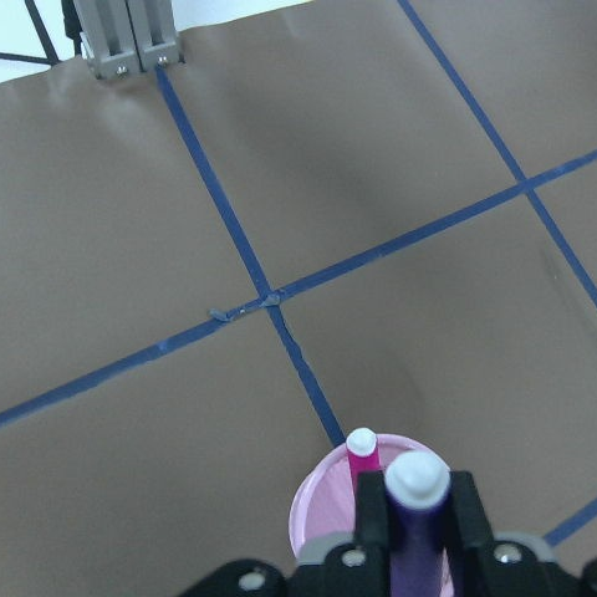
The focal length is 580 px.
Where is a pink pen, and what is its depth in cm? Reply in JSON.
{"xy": [361, 442], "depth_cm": 28.1}
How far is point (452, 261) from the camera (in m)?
0.459
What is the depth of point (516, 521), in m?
0.400
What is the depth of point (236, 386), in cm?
39.3
